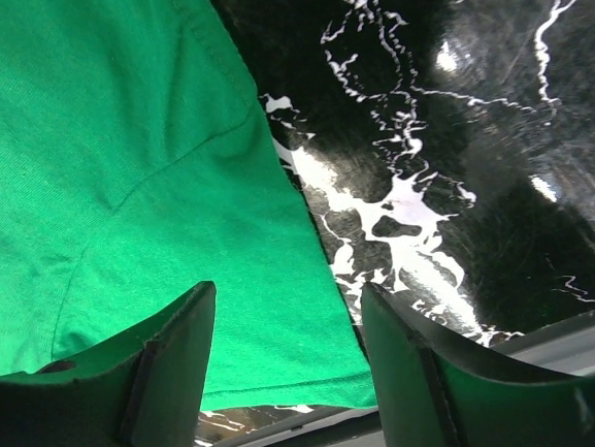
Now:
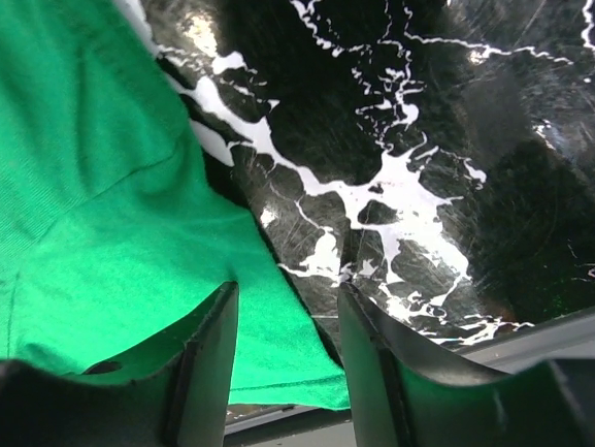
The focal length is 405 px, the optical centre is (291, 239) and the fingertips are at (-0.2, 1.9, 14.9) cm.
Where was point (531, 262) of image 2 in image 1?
[517, 273]
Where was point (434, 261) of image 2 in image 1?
[435, 271]
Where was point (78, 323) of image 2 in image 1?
[124, 310]
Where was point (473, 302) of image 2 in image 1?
[469, 311]
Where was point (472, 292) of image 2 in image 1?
[468, 301]
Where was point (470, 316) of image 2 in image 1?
[467, 324]
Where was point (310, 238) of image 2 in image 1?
[332, 248]
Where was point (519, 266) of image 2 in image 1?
[506, 277]
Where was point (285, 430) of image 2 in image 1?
out of view
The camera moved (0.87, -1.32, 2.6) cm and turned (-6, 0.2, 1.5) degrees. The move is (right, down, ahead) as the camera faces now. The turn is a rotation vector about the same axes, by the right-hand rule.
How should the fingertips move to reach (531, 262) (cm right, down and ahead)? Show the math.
In image 1: (517, 273)
Lens distortion: small
Without the rotation = (517, 273) rotated by (6, -0.2, -1.5) degrees = (515, 225)
Parallax in y = 225 - 262 = -37 px
Pixels from centre = 225 - 239 = -14 px
Depth = (focal length · move down - pixels from centre · move ahead) / parallax = (405 · (-1.32) - (-14) · 2.6) / (-37) = (-534.6 - (-36.4)) / (-37) = -498.2 / (-37) = 13.5 cm
Right of the camera = (x - centre x) · depth / focal length = (531 - 291) · 13.5 / 405 = 8.0 cm
Down from the camera = (y - centre y) · depth / focal length = (262 - 239) · 13.5 / 405 = 0.8 cm
From the fingertips = (right, down, depth) - fingertips = (8.0, 0.8, 13.5) - (-0.2, 1.9, 14.9) = (8.2, -1.1, -1.4) cm
Between the fingers? no
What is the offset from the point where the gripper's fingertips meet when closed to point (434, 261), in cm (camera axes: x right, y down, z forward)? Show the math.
In image 1: (435, 271)
Lens distortion: small
Without the rotation = (435, 271) rotated by (6, -0.2, -1.5) degrees = (433, 225)
Parallax in y = 225 - 261 = -36 px
Pixels from centre = 225 - 239 = -14 px
Depth = (focal length · move down - pixels from centre · move ahead) / parallax = (405 · (-1.32) - (-14) · 2.6) / (-36) = (-534.6 - (-36.4)) / (-36) = -498.2 / (-36) = 13.8 cm
Right of the camera = (x - centre x) · depth / focal length = (434 - 291) · 13.8 / 405 = 4.9 cm
Down from the camera = (y - centre y) · depth / focal length = (261 - 239) · 13.8 / 405 = 0.7 cm
From the fingertips = (right, down, depth) - fingertips = (4.9, 0.7, 13.8) - (-0.2, 1.9, 14.9) = (5.1, -1.2, -1.1) cm
Between the fingers? no
